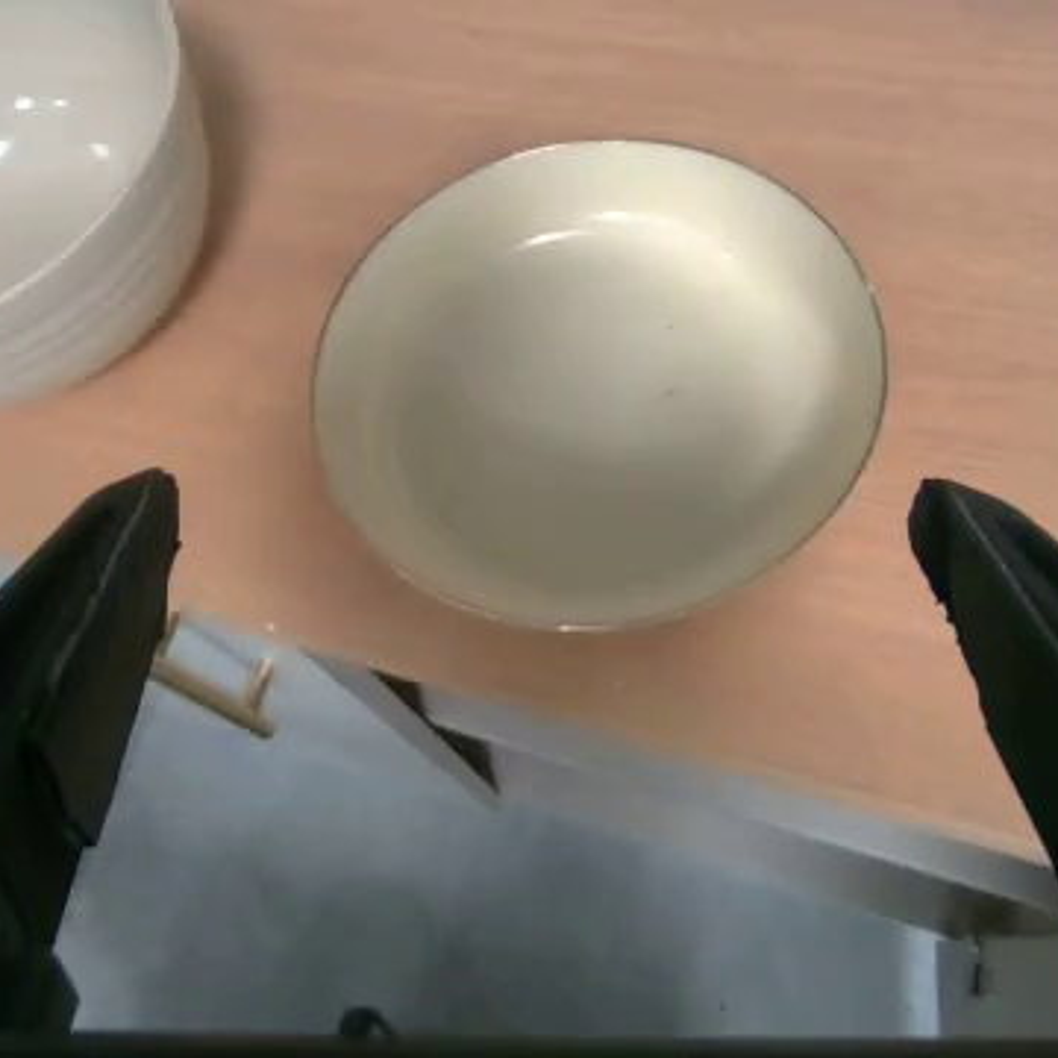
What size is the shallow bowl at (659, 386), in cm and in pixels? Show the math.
Real size ~ 15.4 cm
Edge pixels: (315, 386), (886, 386)
Size in pixels = 886 - 315 = 571 px
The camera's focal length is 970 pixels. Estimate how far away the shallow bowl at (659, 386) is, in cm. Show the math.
Depth = focal length * real size / size in pixels = 970 * 15.4 / 571 = 26.2 cm
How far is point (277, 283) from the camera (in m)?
0.314
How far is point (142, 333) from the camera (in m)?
0.288
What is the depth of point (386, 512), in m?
0.260
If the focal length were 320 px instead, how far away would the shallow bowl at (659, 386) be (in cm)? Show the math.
Depth = focal length * real size / size in pixels = 320 * 15.4 / 571 = 8.6 cm
